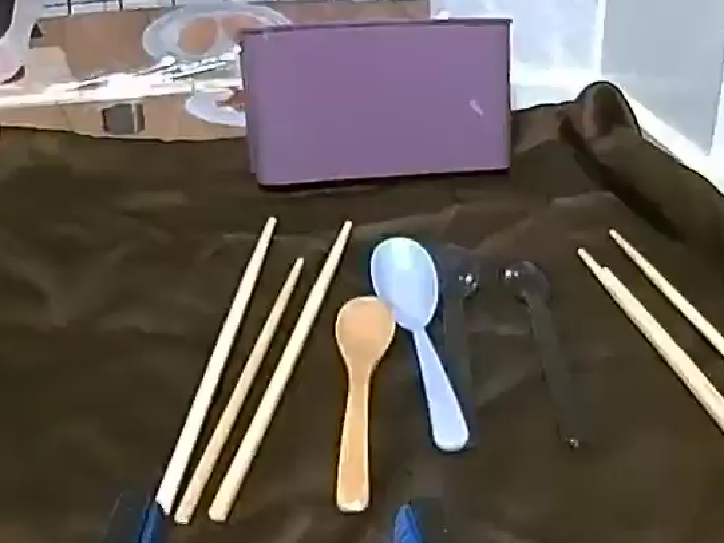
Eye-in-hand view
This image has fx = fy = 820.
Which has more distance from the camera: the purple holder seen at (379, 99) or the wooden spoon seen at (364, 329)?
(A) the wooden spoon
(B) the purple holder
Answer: B
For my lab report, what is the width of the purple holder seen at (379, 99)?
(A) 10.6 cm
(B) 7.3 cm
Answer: A
